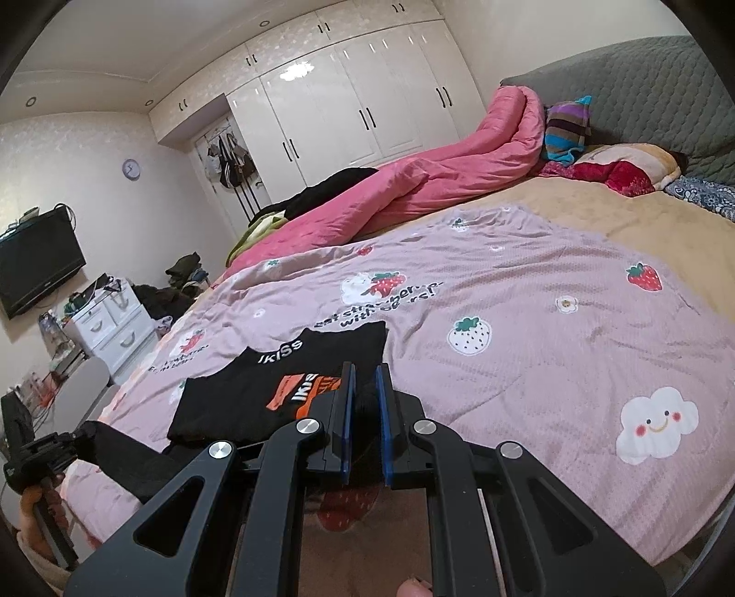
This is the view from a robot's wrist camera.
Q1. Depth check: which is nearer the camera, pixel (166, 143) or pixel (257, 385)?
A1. pixel (257, 385)

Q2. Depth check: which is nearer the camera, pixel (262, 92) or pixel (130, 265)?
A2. pixel (130, 265)

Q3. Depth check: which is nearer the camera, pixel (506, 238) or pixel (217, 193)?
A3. pixel (506, 238)

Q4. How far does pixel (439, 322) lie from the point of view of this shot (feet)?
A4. 1.4 feet

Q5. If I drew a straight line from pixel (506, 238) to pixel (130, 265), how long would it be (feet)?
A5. 8.6 feet

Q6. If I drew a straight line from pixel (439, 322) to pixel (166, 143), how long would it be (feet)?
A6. 12.3 feet

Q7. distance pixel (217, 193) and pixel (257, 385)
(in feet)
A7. 11.6 feet

